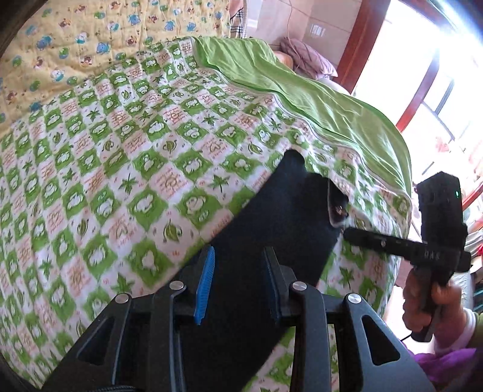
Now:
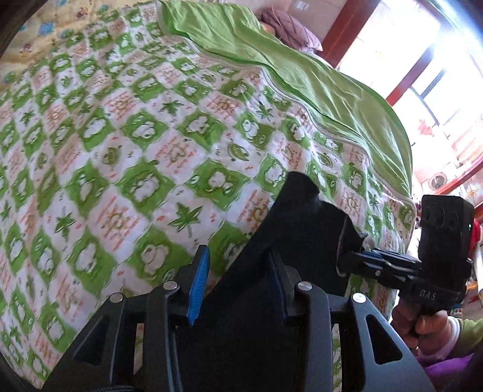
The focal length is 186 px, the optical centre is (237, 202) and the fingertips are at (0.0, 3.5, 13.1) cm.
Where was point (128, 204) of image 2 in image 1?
[180, 172]
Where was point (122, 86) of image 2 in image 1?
[173, 103]
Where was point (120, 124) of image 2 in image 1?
[175, 127]
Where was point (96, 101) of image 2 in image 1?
[154, 111]
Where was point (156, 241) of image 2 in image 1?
[197, 194]
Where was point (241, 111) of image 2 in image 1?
[258, 124]
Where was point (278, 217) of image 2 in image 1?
[278, 180]
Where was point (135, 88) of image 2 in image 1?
[183, 105]
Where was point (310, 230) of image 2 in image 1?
[300, 203]
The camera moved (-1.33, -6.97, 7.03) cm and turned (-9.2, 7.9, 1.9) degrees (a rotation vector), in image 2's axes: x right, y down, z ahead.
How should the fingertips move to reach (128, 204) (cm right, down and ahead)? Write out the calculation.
Same point in image 1: (180, 172)
Lens distortion: noticeable, but triangulation still works here
With the camera's turn undone = (180, 172) rotated by (9.2, -7.9, -1.9) degrees = (146, 140)
Shift in y = 140 - 204 = -64 px
Pixels from centre = 140 - 202 = -62 px
Depth = (focal length · move down - pixels from centre · move ahead) / shift = (186 · (-6.97) - (-62) · 7.03) / (-64) = (-1296.42 - (-435.86)) / (-64) = -860.56 / (-64) = 13.4 cm
Right of the camera ≈ -8.9 cm
Down from the camera ≈ 0.1 cm
Offset = (right, down, depth) - fingertips = (-8.9, 0.1, 13.4) - (0.0, 3.5, 13.1) = (-8.9, -3.4, 0.3) cm
Between the fingers? no
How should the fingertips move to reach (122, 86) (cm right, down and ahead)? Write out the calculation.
Same point in image 1: (173, 103)
Lens distortion: too large to triangulate
Depth by eye ≈ 16.2 cm
Right of the camera ≈ -14.2 cm
Down from the camera ≈ -14.4 cm
Offset = (right, down, depth) - fingertips = (-14.2, -14.4, 16.2) - (0.0, 3.5, 13.1) = (-14.2, -17.9, 3.1) cm
Between the fingers? no
